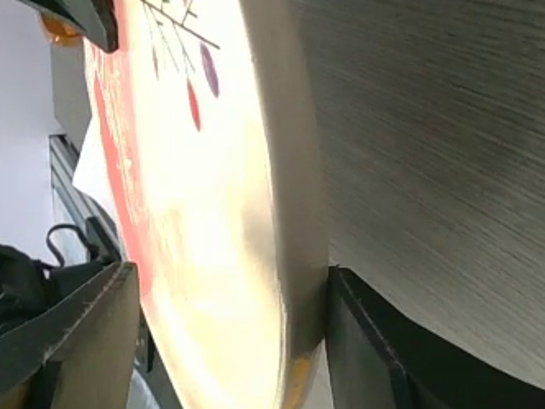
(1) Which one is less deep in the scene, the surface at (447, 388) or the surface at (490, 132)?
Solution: surface at (447, 388)
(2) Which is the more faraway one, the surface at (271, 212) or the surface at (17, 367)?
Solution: surface at (271, 212)
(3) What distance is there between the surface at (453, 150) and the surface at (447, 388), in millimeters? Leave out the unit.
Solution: 166
